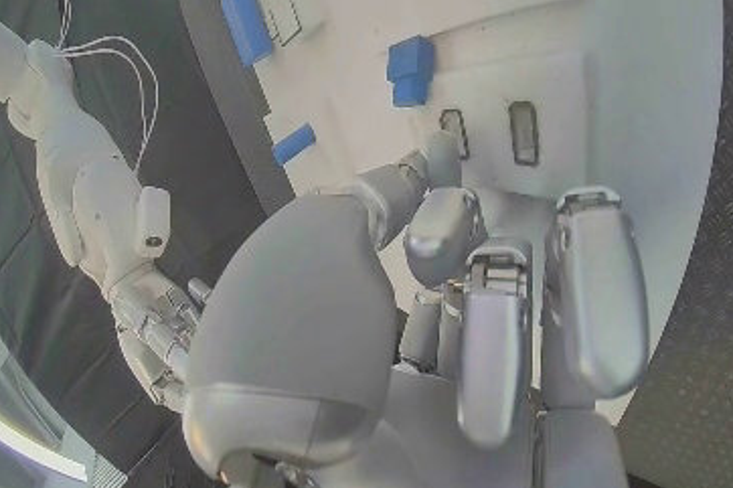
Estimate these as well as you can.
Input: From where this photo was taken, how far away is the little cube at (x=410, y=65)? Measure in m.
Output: approx. 0.124 m
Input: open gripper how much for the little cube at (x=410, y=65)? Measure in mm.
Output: approx. 23 mm
